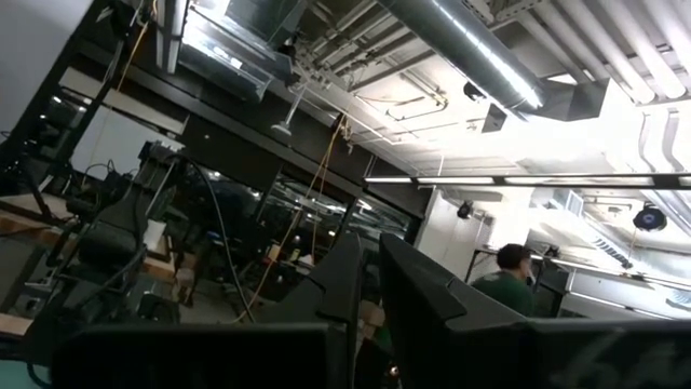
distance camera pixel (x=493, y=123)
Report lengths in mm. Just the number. 2910
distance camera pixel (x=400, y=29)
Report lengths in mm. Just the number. 2773
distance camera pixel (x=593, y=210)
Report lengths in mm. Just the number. 4008
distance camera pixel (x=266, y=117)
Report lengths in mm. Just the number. 4698
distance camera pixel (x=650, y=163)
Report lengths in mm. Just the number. 2499
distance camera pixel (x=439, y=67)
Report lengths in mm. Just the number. 3047
